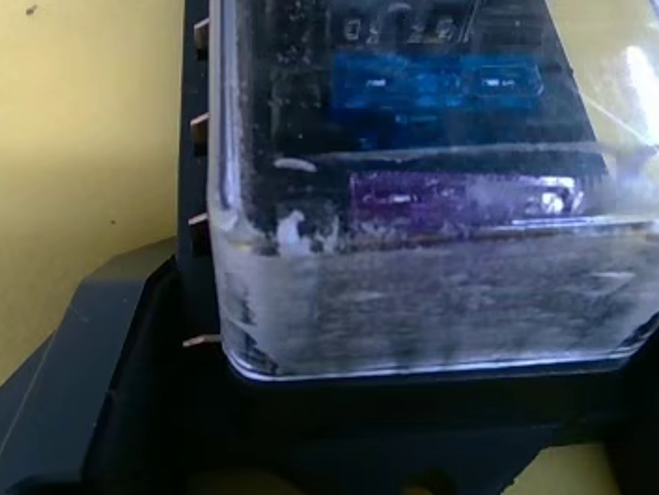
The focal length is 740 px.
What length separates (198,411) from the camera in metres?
0.076

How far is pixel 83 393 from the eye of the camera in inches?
2.48

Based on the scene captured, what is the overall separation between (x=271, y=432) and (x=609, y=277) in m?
0.036

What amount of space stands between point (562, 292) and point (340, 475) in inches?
1.16

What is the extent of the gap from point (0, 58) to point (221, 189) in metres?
0.081

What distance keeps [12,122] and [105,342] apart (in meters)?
0.062

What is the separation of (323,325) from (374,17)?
31mm

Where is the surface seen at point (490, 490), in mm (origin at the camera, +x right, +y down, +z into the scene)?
(17, 25, 79)

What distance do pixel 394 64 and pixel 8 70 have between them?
79mm

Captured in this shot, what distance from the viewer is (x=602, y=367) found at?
0.074 m

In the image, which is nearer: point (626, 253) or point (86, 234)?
point (626, 253)

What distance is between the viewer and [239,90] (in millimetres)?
67

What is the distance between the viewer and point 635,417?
76mm

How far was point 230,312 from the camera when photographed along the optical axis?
0.065 meters

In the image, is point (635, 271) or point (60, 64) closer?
point (635, 271)

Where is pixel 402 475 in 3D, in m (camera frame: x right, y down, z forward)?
(0.007, 0.023, 0.077)

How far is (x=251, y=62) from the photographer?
0.069 m

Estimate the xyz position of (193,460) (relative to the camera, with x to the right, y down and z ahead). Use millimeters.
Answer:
(-14, 22, 78)

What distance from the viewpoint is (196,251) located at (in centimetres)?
7.7

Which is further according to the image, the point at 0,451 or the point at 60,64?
the point at 60,64

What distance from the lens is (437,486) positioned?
7.8 cm
